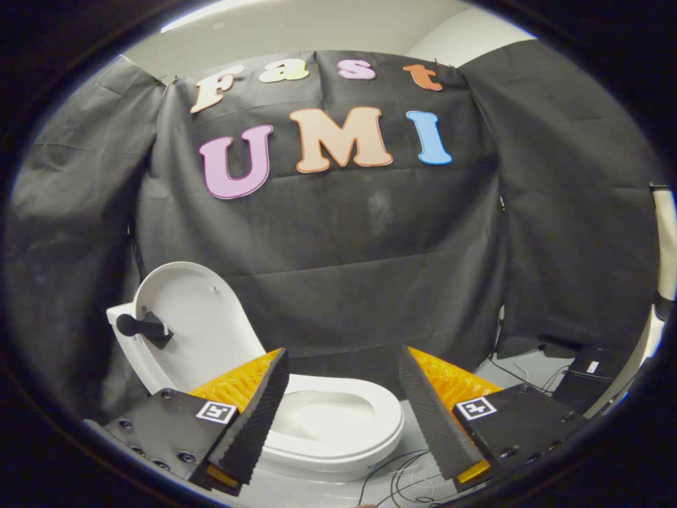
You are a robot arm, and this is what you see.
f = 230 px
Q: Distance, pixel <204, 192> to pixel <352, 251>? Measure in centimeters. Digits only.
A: 61.5
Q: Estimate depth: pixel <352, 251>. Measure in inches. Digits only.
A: 30.3
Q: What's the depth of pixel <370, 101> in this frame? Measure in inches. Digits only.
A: 28.6
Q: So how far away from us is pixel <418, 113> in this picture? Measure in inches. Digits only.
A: 29.7
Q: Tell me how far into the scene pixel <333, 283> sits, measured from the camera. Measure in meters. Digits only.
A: 0.767
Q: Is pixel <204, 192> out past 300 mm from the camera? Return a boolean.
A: true
